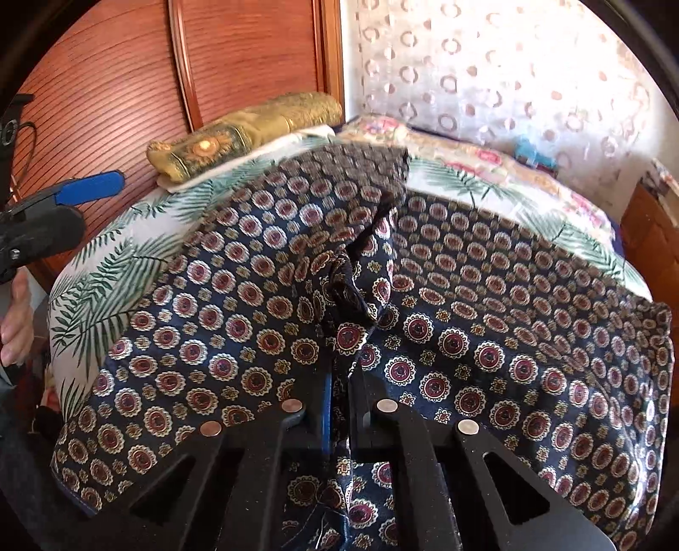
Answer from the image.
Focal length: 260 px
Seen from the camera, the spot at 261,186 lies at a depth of 17.8 centimeters.
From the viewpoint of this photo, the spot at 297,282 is 14.6 centimeters away.
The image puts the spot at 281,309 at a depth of 14.3 centimeters.
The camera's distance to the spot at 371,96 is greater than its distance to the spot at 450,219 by 153.3 centimeters.
